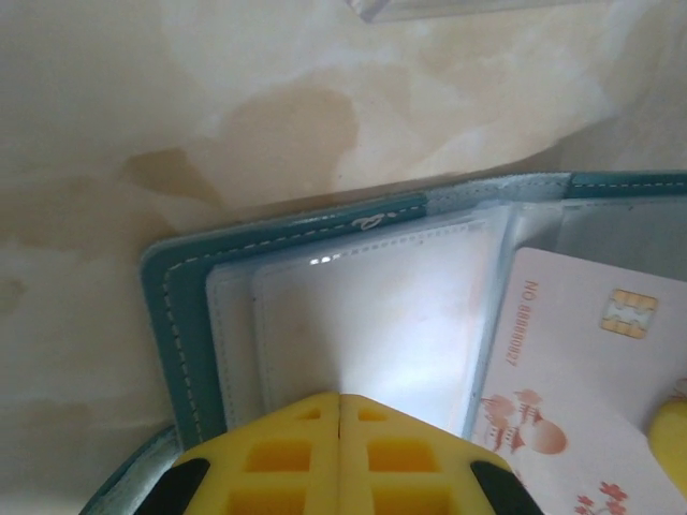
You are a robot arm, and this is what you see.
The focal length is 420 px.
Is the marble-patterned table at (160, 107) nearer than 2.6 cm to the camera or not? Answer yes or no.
no
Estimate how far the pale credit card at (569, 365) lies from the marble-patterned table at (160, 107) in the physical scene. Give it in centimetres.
9.9 cm
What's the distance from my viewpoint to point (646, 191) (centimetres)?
10.6 cm
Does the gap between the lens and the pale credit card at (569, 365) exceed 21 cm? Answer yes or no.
no
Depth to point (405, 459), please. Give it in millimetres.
73 mm
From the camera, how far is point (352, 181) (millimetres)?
83 mm
